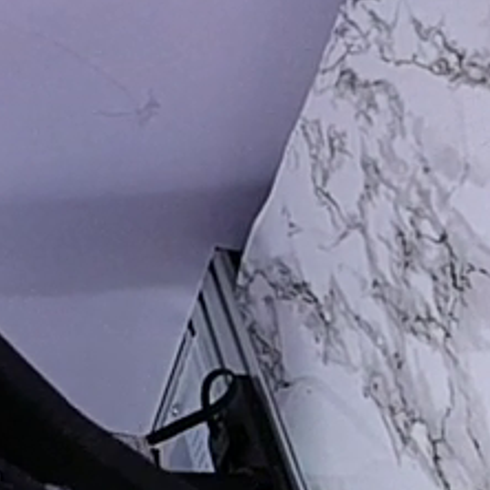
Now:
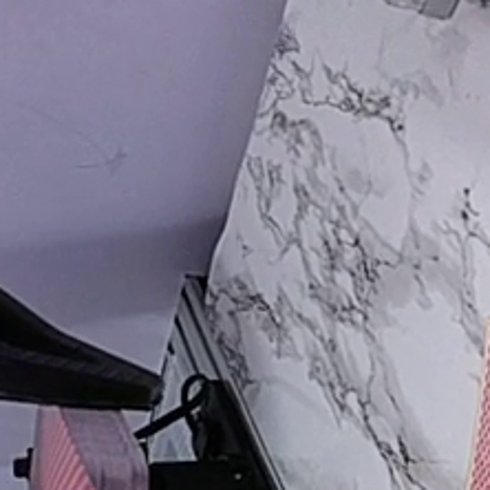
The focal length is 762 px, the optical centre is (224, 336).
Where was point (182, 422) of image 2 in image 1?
[201, 427]
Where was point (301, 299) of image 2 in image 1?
[360, 297]
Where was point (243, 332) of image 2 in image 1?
[282, 324]
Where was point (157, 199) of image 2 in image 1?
[191, 158]
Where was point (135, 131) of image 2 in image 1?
[172, 77]
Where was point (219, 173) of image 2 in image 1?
[268, 134]
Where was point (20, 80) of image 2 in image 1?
[42, 7]
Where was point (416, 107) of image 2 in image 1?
out of view
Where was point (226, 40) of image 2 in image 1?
out of view
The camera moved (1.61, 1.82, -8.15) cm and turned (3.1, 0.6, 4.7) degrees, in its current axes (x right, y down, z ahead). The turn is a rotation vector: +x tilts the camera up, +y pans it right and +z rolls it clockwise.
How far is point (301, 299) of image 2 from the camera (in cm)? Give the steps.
Same point in image 1: (360, 297)
Lens distortion: small
Without the rotation = (360, 297) rotated by (-3.1, -0.6, -4.7) degrees = (350, 328)
Disparity in x = 350 − 301 = 49 px
Pixels from centre = 350 − 224 = 126 px
Depth = (focal length × move right − pixels from centre × move ahead) / disparity = (762 × 1.61 − 126 × (-8.15)) / 49 = (1226.82 − (-1026.9)) / 49 = 2253.72 / 49 = 46.0 cm
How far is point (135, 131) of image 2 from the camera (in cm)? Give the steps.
Same point in image 1: (172, 77)
Lens distortion: too large to triangulate
Estimated depth ≈ 56.8 cm
